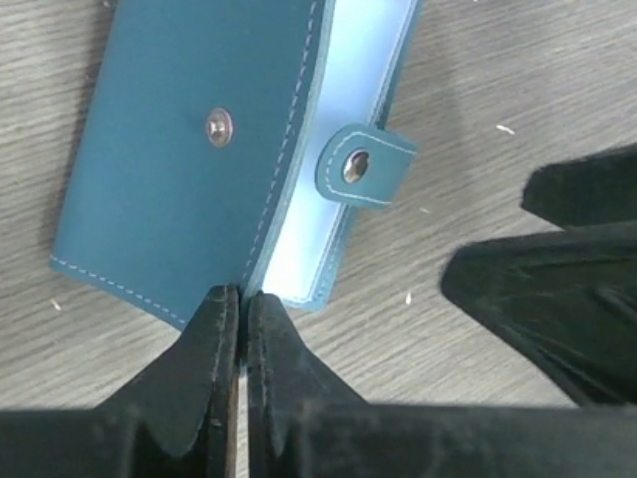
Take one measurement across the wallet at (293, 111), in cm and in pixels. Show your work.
Actual size ≈ 8.5 cm
Edges: (103, 60), (412, 143)
Size in pixels = √((412 - 103)² + (143 - 60)²) = 320 px
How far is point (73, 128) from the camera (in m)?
0.187
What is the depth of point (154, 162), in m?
0.159
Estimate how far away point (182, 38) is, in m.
0.155
